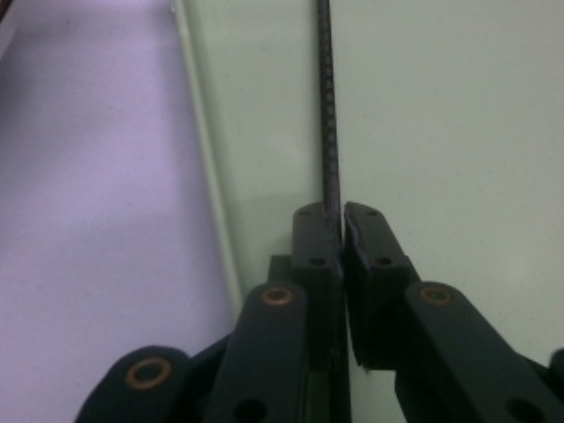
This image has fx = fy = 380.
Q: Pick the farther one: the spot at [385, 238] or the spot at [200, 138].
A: The spot at [200, 138].
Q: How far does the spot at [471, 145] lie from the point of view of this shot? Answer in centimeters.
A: The depth is 14.0 cm.
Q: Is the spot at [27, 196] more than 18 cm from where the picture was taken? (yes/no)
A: No.
